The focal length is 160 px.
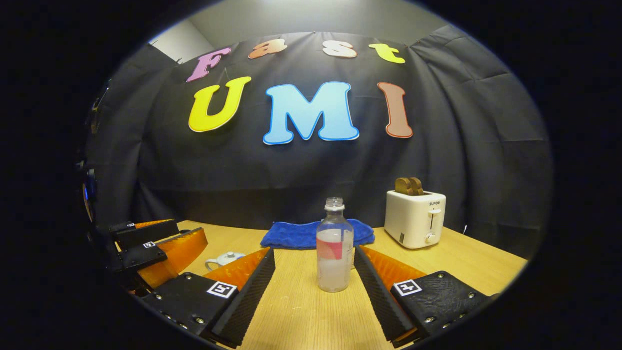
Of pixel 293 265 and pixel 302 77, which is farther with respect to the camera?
pixel 302 77

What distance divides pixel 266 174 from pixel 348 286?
1.581 feet

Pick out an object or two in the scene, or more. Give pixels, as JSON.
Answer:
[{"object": "wooden bench", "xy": [302, 317]}, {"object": "uncapped clear plastic water bottle", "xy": [334, 245]}]

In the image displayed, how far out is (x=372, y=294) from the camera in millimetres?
73

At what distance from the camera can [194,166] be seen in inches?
22.54

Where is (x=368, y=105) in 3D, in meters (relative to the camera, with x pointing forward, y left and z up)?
(0.575, -0.238, 0.331)

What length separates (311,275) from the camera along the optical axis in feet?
0.93

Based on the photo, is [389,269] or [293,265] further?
[293,265]

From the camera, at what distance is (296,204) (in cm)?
57.4

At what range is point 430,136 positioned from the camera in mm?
577

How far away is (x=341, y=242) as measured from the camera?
0.681ft

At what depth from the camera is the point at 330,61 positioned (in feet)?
1.93

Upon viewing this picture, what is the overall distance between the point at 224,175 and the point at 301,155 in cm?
32.9

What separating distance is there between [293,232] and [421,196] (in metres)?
0.41

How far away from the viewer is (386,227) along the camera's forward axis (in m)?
0.49

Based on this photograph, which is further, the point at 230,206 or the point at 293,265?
the point at 230,206

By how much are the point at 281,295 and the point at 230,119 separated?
0.69 meters

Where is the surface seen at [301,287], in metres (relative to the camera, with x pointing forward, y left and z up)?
(0.237, 0.020, -0.247)
